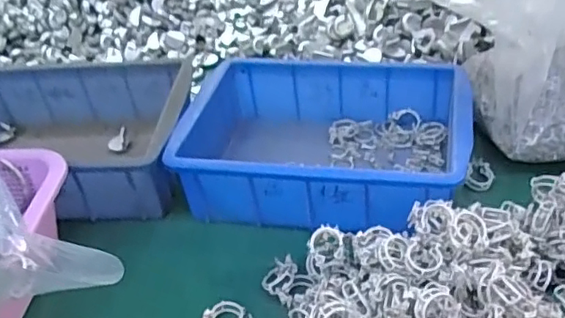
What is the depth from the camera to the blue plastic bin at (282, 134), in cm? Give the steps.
Edge pixels: (166, 145), (471, 155)
Actual size across the line of sight ≈ 28.1 cm
Size in the image = √((471 - 166)² + (155 - 145)²) = 305 px
Focal length ≈ 580 px
Depth = focal length × actual size / size in the image = 580 × 28.1 / 305 = 53.4 cm
